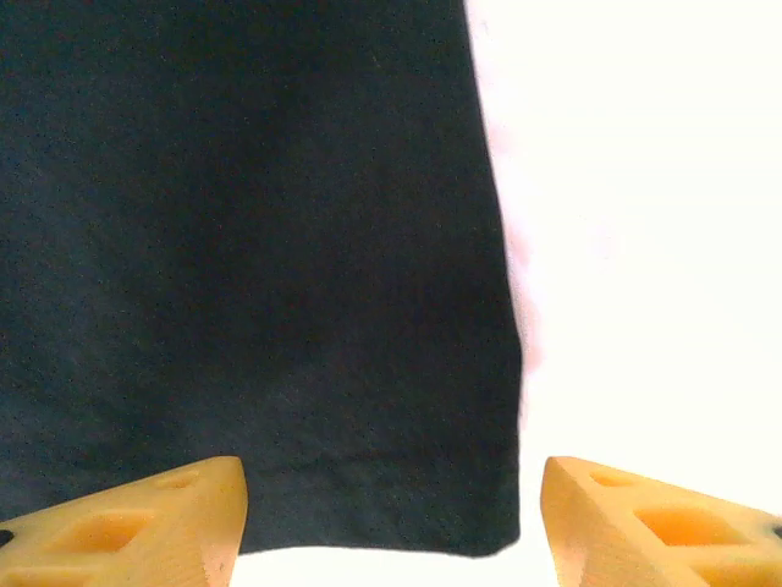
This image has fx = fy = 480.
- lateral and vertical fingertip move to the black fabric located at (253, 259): 3.2 centimetres left; 3.2 centimetres up
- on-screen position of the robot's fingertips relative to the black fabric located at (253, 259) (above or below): below
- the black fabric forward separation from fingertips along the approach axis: 3.6 centimetres
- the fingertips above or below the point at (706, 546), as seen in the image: above
